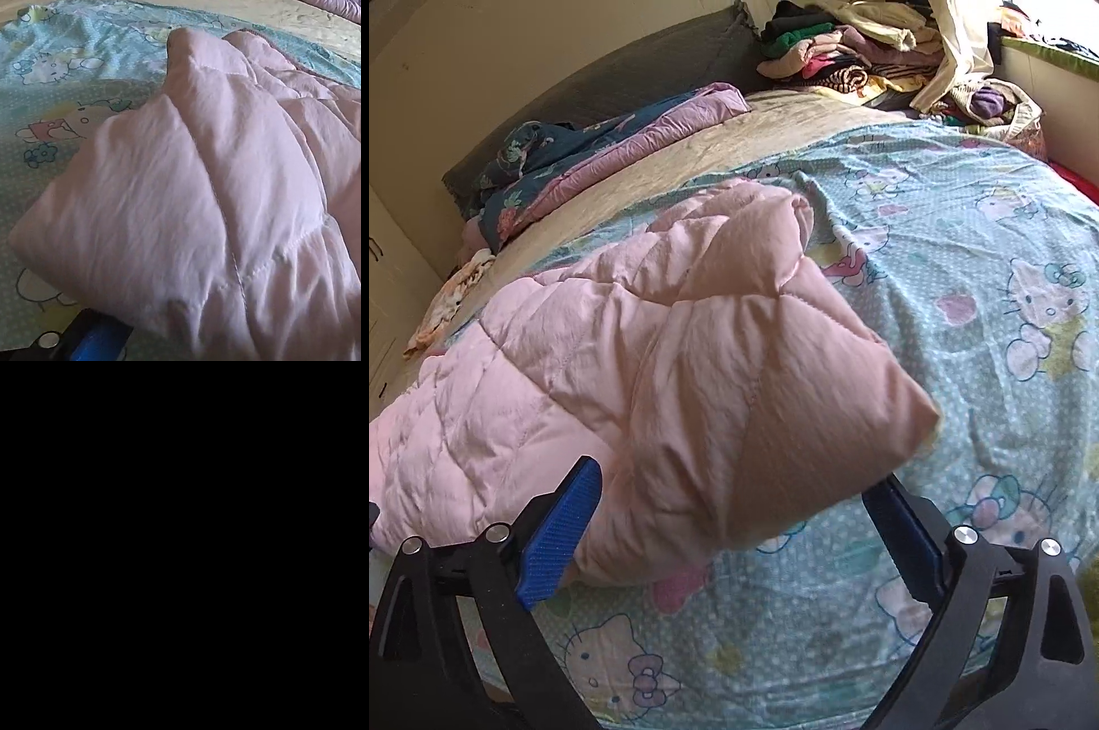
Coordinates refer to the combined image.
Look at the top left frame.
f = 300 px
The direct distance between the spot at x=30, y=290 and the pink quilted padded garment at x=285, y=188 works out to 16.2 centimetres.
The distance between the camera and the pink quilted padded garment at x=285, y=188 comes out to 10.5 centimetres.
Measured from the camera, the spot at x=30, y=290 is 16.6 centimetres away.
